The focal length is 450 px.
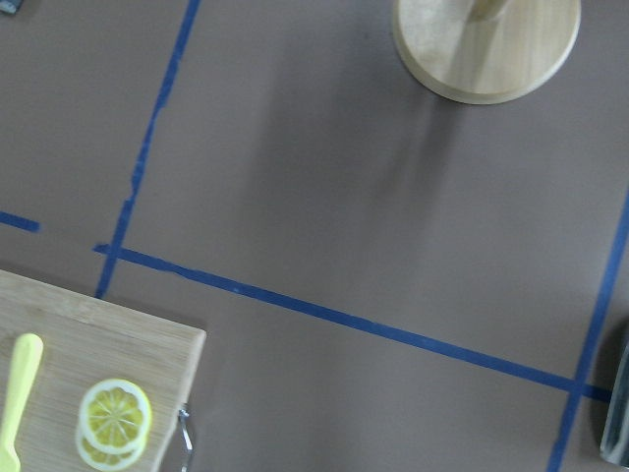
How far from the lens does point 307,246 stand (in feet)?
1.262

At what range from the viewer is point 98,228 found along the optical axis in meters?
0.397

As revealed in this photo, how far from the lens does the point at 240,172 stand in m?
0.391

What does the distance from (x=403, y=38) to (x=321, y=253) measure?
191 millimetres

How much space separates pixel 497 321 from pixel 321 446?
0.584 ft

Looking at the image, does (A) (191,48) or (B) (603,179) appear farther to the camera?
(A) (191,48)

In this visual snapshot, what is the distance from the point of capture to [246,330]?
385mm

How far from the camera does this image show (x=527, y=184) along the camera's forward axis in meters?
0.375

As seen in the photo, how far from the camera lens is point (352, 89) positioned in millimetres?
388

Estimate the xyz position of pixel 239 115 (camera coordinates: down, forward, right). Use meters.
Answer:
(-0.103, 0.394, -0.066)

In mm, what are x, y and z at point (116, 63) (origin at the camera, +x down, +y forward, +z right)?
(-152, 403, -177)

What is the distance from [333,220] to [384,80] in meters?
0.127

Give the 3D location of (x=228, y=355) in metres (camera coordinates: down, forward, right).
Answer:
(0.102, 0.385, -0.074)

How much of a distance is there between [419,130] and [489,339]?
0.600ft

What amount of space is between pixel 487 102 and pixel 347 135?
11.9cm

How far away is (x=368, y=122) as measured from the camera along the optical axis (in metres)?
0.386

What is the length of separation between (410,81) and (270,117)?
0.123 m

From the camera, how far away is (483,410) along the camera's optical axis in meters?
0.369

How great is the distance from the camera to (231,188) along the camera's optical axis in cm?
39.1
